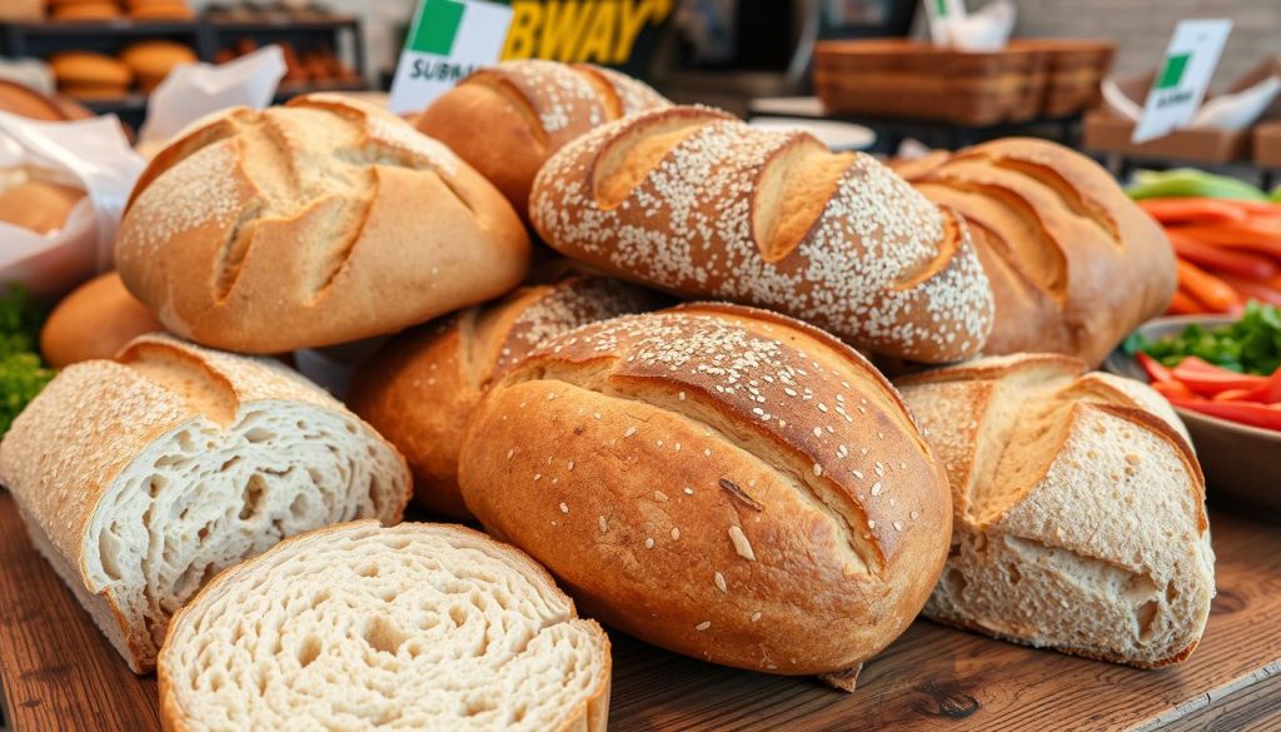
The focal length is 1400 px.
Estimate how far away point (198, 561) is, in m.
0.70
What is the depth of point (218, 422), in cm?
69.3
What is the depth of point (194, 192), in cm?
78.3
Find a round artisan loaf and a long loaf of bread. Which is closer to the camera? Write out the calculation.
Round artisan loaf: pixel (717, 486), depth ~ 62.2 cm
Long loaf of bread: pixel (768, 229), depth ~ 74.0 cm
Compare the depths: 62.2 < 74.0
Closer: round artisan loaf
